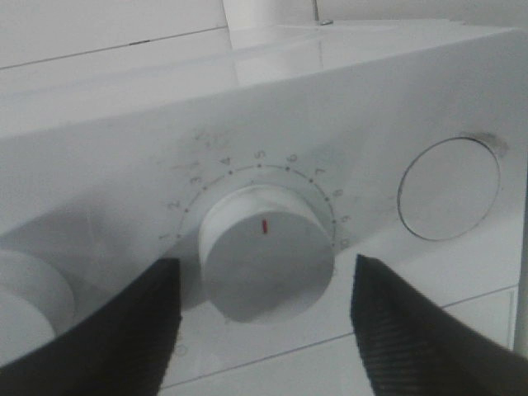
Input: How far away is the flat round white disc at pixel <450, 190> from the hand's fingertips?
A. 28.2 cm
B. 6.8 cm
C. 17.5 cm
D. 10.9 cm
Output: B
